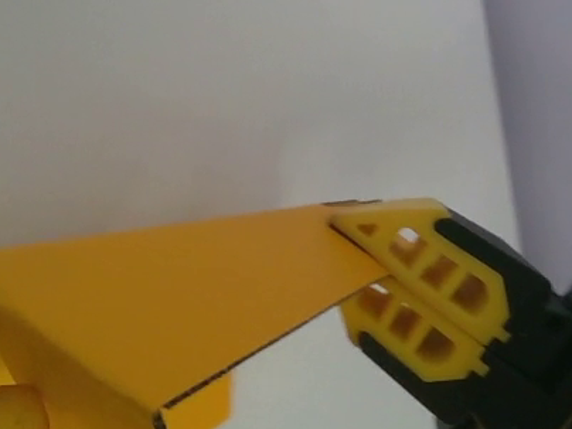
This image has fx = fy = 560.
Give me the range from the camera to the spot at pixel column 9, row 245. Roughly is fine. approx. 22 centimetres
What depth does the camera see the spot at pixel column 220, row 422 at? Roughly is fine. approx. 30 centimetres
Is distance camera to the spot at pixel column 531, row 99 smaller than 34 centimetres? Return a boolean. false
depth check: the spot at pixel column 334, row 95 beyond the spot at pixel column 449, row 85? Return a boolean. false
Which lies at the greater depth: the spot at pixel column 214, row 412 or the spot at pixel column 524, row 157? the spot at pixel column 524, row 157
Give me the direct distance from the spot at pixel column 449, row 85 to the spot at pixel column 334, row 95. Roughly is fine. approx. 21 centimetres
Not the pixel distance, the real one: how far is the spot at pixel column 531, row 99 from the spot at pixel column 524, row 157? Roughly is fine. approx. 7 centimetres
